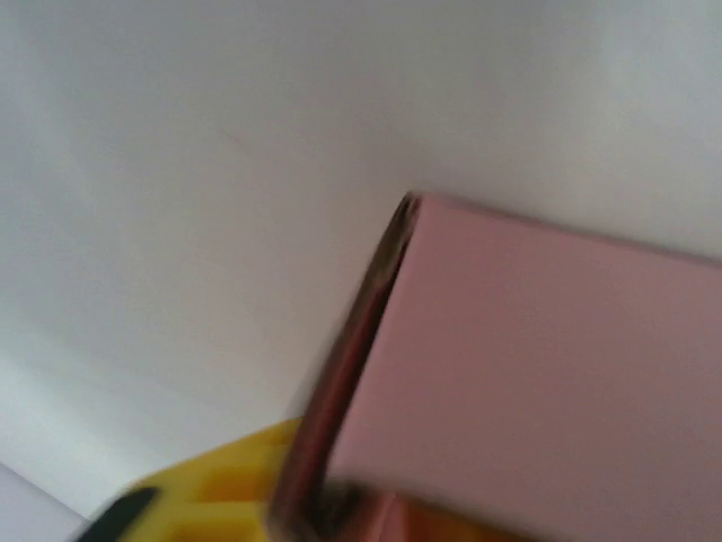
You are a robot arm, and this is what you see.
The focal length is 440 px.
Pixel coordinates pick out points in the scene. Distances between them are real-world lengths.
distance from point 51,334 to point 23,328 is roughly 17 millimetres
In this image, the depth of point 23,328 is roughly 172 millimetres.
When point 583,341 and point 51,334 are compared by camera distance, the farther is point 51,334.
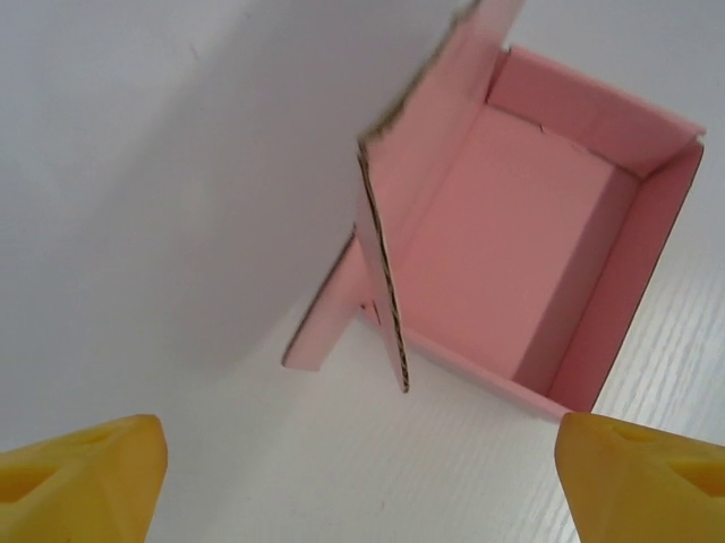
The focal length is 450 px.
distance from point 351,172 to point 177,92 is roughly 114 millimetres
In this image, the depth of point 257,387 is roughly 221 millimetres.
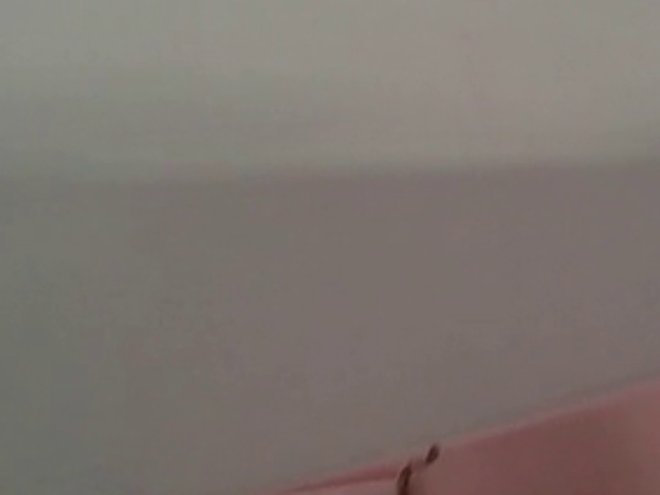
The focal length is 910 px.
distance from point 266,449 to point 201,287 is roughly 37 millimetres
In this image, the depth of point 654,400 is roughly 107 millimetres.
